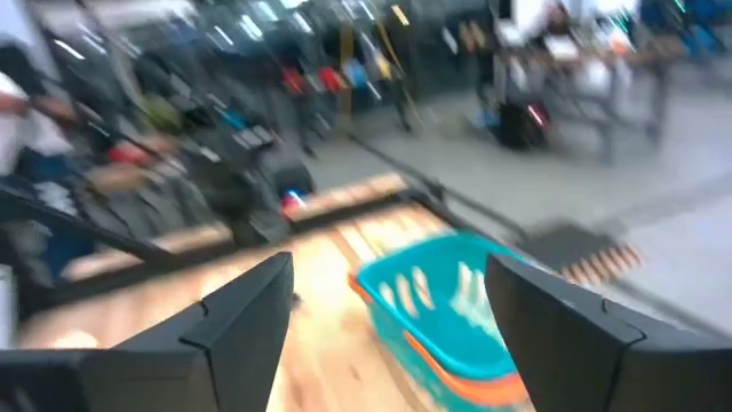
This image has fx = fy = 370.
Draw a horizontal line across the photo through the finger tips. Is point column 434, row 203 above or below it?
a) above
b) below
a) above
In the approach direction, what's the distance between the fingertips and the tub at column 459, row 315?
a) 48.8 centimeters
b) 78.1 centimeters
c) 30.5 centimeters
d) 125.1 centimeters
c) 30.5 centimeters
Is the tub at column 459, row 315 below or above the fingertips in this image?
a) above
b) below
b) below
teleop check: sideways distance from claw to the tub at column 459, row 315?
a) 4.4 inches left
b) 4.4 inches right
b) 4.4 inches right
